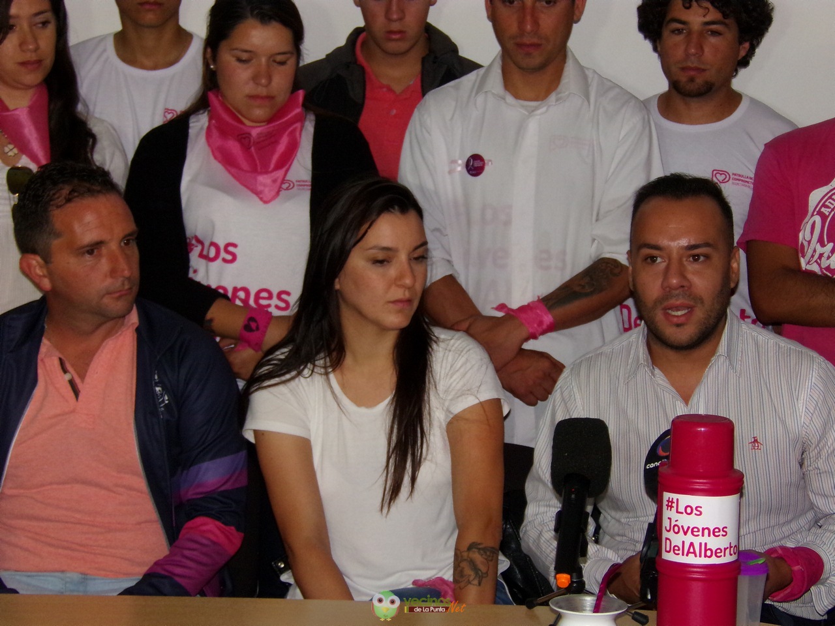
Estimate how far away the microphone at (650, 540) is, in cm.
282.0
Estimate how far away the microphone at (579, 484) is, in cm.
279.0
